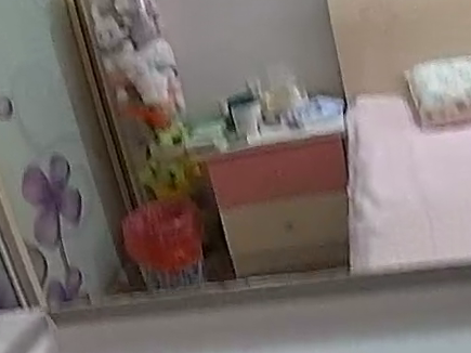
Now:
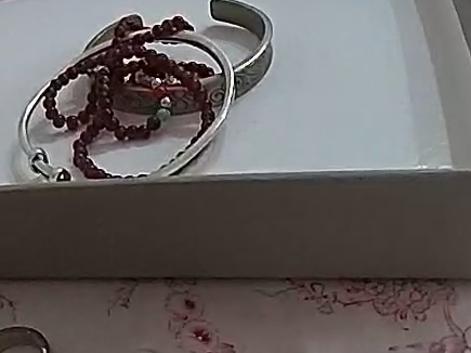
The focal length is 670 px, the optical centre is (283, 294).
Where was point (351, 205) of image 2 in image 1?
out of view
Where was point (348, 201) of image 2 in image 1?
out of view
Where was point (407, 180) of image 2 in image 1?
out of view
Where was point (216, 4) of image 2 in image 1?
out of view
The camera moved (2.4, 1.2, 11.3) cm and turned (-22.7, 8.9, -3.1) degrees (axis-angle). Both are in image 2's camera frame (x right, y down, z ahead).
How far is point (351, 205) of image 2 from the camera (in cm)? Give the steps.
Match in image 1: out of view, so can't triangulate
Depth by eye: about 13.7 cm
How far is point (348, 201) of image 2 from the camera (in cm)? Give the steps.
Match in image 1: out of view, so can't triangulate
Depth by eye: about 13.7 cm
